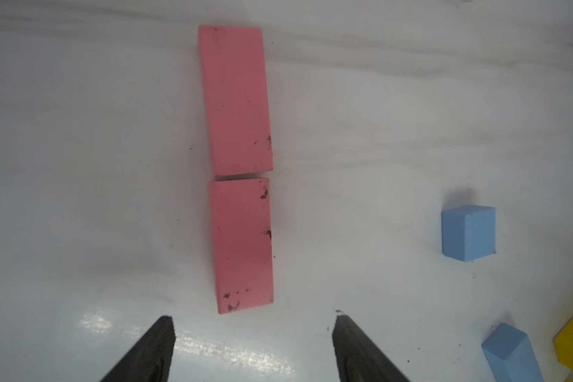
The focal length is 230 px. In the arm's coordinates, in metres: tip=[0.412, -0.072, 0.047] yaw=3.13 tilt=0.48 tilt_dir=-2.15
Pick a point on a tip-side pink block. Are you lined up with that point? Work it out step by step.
Tip-side pink block: at (243, 245)
Going straight down, the gripper lands at: (245, 307)
Error right in the image ≈ -0.001 m
Error up in the image ≈ 0.029 m
Image right, in the arm's axes = (cos(yaw), sin(yaw)) = (cos(3.13), sin(3.13)) = (-1.000, 0.012)
Image up, in the arm's axes = (-sin(yaw), cos(yaw)) = (-0.012, -1.000)
Move = error right × image right + error up × image up = -0.001 × (-1.000, 0.012) + 0.029 × (-0.012, -1.000) = (0.001, -0.029) m
New position = tip + move = (0.412, -0.072) + (0.001, -0.029) = (0.413, -0.101) m
Length of the move = √(0.001² + (-0.029)²) = 0.029 m
Lined up (within 0.02 m)? 0.029 ≥ 0.02, so no
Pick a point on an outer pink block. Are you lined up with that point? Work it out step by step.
Outer pink block: at (235, 99)
Going straight down, the gripper lands at: (245, 307)
Error right in the image ≈ -0.005 m
Error up in the image ≈ 0.091 m
Image right, in the arm's axes = (cos(yaw), sin(yaw)) = (cos(3.13), sin(3.13)) = (-1.000, 0.012)
Image up, in the arm's axes = (-sin(yaw), cos(yaw)) = (-0.012, -1.000)
Move = error right × image right + error up × image up = -0.005 × (-1.000, 0.012) + 0.091 × (-0.012, -1.000) = (0.004, -0.091) m
New position = tip + move = (0.412, -0.072) + (0.004, -0.091) = (0.416, -0.163) m
Length of the move = √(0.004² + (-0.091)²) = 0.091 m
Lined up (within 0.02 m)? 0.091 ≥ 0.02, so no
